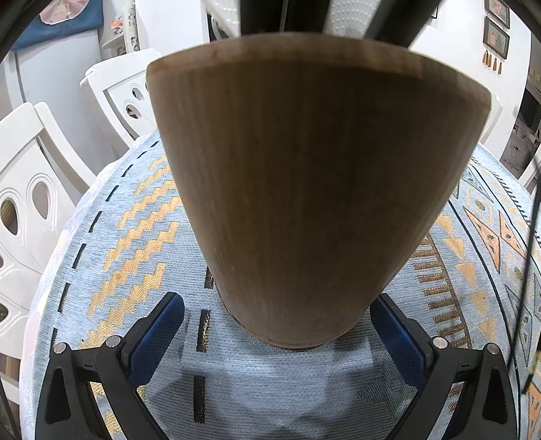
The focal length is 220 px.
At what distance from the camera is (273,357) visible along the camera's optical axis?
100 millimetres

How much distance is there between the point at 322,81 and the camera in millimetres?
29

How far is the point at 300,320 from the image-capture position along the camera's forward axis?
7.3cm

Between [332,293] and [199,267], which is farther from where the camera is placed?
[199,267]

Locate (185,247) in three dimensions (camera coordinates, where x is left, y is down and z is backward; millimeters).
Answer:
(61, 19, -150)

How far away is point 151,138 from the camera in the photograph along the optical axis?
0.30m

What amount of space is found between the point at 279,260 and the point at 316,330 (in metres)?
0.05

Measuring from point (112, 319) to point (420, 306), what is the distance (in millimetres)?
204

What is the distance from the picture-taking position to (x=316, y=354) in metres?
0.10

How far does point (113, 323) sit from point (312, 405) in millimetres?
129

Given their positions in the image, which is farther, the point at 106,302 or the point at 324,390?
the point at 106,302

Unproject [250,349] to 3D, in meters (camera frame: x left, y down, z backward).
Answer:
(0.011, 0.069, -0.103)

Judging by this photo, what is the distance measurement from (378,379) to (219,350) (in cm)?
8.9

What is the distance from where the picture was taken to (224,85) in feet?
0.10

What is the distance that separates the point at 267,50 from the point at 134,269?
6.19 inches

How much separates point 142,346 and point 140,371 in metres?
0.01

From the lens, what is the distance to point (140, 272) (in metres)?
0.13

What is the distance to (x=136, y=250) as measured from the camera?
5.76 inches

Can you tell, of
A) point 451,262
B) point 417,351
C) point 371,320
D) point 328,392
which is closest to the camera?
point 417,351

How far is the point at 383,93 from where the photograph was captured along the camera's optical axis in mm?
29

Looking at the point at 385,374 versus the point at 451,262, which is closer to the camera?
the point at 385,374

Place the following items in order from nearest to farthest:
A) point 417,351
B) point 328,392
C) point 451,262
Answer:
point 417,351 → point 328,392 → point 451,262

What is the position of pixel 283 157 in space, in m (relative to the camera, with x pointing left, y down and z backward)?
(-0.002, -0.011, -0.037)
